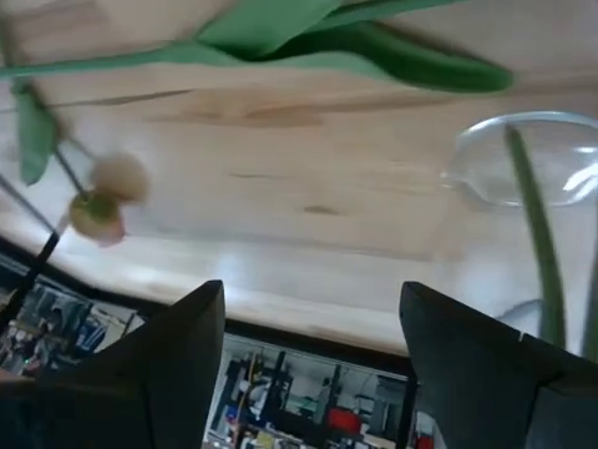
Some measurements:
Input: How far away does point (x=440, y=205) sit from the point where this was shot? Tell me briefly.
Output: Point (x=440, y=205) appears at a camera distance of 7.2 in.
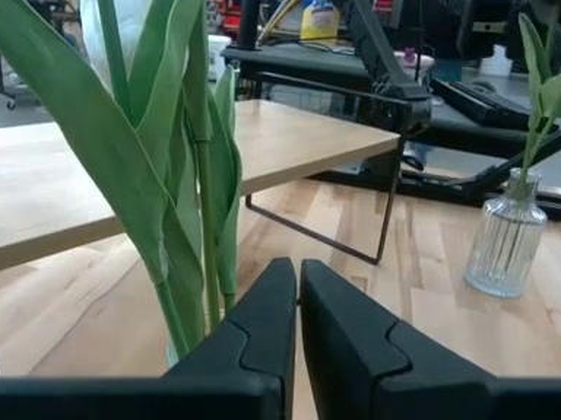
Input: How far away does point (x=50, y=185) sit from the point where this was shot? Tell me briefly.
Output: Point (x=50, y=185) appears at a camera distance of 11.3 in.
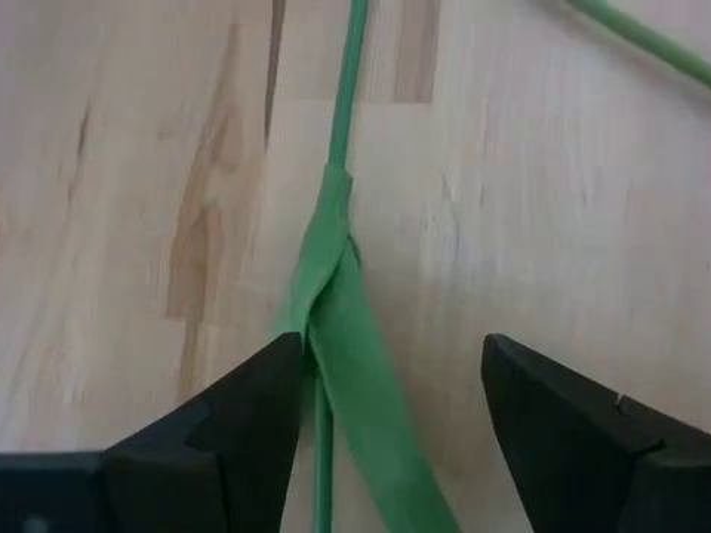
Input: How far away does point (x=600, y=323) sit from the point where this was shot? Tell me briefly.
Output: Point (x=600, y=323) appears at a camera distance of 4.6 in.
